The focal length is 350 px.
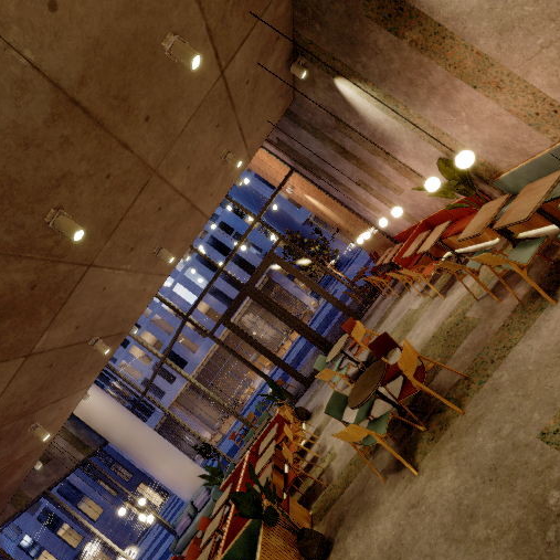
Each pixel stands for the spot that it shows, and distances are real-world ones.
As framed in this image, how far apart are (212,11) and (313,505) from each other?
6.60 meters

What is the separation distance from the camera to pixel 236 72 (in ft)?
16.1

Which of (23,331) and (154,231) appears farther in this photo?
(154,231)

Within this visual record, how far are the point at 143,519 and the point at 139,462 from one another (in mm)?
2662

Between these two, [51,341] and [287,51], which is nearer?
[51,341]

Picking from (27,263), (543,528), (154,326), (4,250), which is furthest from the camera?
(154,326)

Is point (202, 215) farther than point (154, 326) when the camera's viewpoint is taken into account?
No

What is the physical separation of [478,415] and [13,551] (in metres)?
54.3

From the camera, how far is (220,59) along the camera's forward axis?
4376 mm

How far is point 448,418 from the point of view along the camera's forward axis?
13.1 feet

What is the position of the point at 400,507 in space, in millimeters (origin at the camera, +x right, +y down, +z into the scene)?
(1252, 2390, 3635)

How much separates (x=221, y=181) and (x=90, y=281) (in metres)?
3.18

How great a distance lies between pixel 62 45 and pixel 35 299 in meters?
2.72

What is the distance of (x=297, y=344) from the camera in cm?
2706

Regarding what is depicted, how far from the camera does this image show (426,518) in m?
3.22

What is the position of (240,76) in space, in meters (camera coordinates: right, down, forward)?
(-0.57, -2.80, 5.05)

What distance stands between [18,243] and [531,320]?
208 inches

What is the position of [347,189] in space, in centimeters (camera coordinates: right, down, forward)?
(186, -251, 1022)

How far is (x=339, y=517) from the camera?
14.7ft

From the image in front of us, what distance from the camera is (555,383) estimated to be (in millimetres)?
3076

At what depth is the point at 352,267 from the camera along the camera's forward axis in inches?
1123

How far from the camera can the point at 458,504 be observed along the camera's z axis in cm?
303

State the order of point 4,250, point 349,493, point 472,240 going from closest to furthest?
1. point 4,250
2. point 349,493
3. point 472,240
